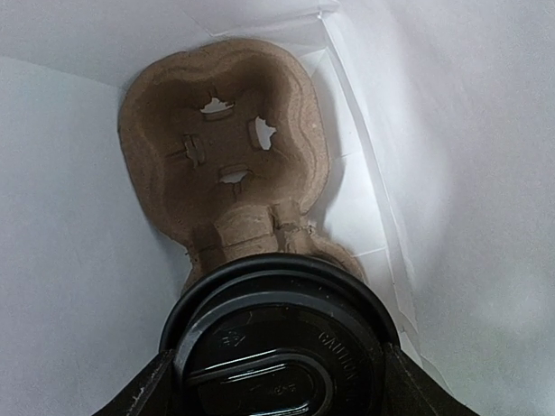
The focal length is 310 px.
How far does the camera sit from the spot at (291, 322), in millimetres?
About 80 mm.

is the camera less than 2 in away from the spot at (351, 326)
No.

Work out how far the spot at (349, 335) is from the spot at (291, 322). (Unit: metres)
About 0.017 m.

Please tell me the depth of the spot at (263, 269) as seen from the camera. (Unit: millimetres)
About 91 mm.

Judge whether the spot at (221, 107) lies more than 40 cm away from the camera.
No.

